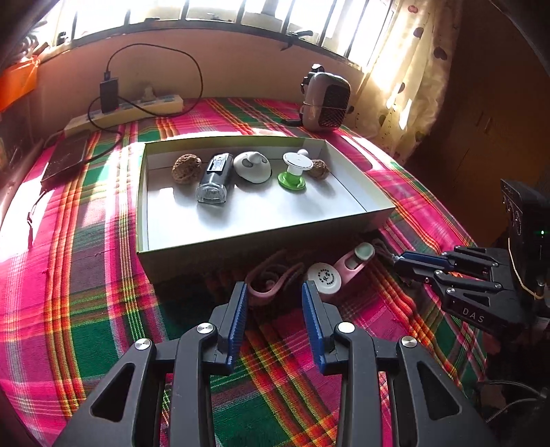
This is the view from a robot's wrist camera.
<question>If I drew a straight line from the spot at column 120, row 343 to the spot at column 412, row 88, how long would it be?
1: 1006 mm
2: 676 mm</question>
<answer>1</answer>
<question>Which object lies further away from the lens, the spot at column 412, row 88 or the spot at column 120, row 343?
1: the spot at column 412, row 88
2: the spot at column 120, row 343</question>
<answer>1</answer>
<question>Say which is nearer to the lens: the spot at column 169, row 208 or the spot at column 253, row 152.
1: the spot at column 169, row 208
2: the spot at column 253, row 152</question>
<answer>1</answer>
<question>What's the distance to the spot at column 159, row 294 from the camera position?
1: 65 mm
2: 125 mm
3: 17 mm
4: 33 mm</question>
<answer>2</answer>
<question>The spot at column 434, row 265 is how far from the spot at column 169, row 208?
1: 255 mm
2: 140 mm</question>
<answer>1</answer>
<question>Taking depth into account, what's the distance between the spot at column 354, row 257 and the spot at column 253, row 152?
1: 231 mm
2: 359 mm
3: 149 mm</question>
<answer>3</answer>
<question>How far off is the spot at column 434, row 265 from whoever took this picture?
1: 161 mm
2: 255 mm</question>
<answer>1</answer>
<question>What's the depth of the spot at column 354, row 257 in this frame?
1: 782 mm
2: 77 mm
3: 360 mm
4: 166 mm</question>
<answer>4</answer>
